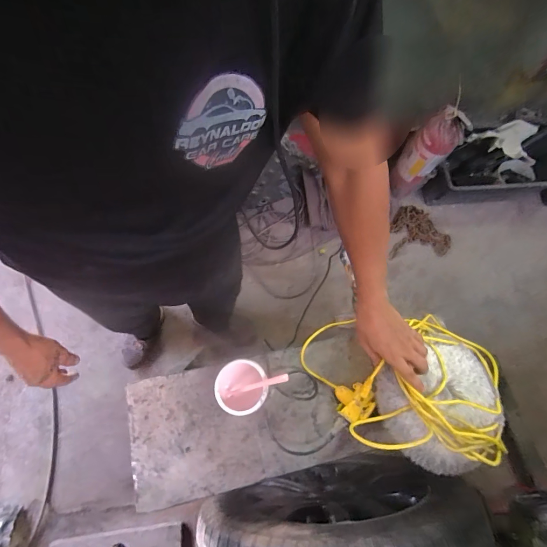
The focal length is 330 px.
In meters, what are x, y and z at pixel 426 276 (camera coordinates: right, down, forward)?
(0.732, 0.017, 1.557)

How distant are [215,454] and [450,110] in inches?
63.44

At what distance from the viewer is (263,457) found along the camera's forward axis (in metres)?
0.680

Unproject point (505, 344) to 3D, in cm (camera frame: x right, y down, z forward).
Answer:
(104.9, 32.2, 147.1)

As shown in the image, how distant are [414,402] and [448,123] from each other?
1356 mm

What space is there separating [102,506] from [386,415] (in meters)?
1.096

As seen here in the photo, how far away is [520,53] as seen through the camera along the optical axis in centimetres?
124.3

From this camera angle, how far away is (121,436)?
1234 millimetres

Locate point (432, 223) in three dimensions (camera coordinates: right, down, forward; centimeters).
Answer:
(76.0, -24.1, 155.7)

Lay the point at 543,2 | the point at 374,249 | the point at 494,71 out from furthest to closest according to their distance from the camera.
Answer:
the point at 494,71 > the point at 543,2 > the point at 374,249

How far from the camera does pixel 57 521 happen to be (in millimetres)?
1086

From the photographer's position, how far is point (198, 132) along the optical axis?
24.4 cm

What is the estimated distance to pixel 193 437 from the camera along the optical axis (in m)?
0.681

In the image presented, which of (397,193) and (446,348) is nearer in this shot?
(446,348)

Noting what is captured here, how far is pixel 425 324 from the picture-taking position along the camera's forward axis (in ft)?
2.279

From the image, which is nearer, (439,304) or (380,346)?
(380,346)

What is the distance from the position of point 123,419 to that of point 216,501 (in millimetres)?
654

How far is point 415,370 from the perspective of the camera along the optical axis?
0.566 meters

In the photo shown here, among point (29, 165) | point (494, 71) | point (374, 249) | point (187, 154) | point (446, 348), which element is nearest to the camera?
point (187, 154)

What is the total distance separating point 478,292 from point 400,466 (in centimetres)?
97.8

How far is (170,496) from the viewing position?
646 millimetres

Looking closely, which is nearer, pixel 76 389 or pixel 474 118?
pixel 76 389

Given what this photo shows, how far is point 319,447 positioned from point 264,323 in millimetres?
691
